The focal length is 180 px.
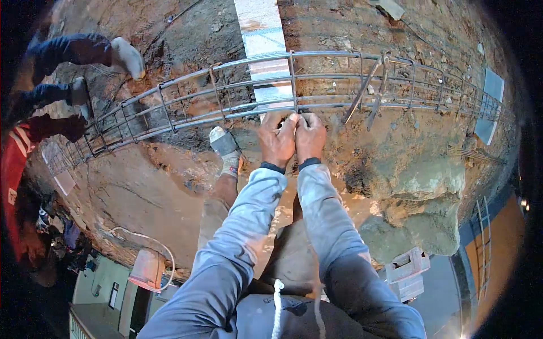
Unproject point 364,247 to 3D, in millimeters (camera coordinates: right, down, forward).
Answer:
(181, 153, 259)

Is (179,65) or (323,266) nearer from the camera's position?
(323,266)

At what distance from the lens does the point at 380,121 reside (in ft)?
2.221

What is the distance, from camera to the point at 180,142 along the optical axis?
790 millimetres

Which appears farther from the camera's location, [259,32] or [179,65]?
[179,65]

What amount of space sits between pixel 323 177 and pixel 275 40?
1.121 ft

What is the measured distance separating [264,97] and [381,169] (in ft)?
2.354

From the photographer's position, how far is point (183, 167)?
907mm

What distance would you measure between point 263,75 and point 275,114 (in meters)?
0.155

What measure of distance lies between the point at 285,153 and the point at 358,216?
1.213 metres

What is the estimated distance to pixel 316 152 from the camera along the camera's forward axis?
348mm

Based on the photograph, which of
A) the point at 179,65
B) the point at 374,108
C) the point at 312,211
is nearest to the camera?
the point at 312,211

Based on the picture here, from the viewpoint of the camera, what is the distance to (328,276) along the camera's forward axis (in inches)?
9.92

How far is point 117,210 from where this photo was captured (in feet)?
4.469

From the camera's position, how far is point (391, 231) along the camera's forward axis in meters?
1.209

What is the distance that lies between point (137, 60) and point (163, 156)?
543 mm

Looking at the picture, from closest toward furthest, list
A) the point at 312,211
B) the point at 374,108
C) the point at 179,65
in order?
the point at 312,211, the point at 374,108, the point at 179,65

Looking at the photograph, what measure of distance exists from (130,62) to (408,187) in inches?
59.78

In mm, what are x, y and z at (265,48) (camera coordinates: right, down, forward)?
(-4, -288, 360)

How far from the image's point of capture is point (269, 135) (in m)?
0.321

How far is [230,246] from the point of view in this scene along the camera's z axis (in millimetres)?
270

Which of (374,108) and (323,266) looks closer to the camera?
(323,266)

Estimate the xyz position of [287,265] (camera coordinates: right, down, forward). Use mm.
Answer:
(62, 303, 462)
